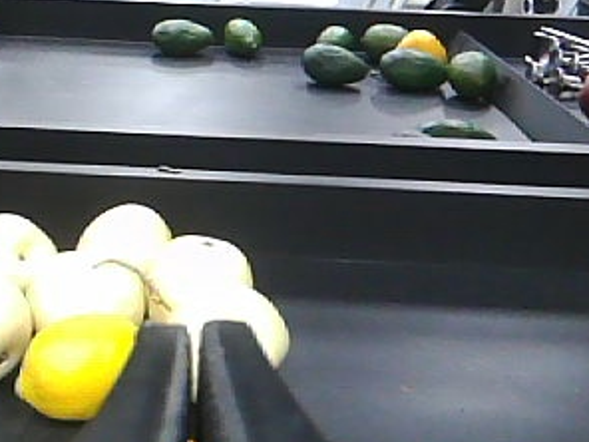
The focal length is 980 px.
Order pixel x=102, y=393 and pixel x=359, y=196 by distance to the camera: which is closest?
Pixel x=102, y=393
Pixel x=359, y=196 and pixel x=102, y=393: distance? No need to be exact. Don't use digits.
Thirty-four centimetres
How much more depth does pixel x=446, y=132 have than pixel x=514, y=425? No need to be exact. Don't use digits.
Forty-four centimetres
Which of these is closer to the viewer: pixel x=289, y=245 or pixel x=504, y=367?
Pixel x=504, y=367
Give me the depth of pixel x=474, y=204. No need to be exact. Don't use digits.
Eighty-eight centimetres
